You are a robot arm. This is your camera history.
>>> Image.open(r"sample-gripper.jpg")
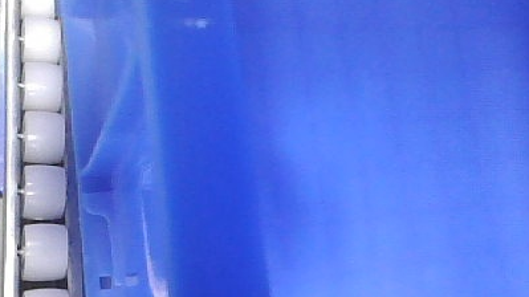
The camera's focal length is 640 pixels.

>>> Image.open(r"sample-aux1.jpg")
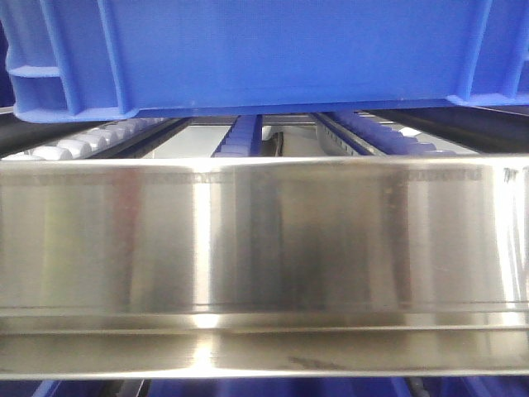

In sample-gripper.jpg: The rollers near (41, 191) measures 2.3 cm across.
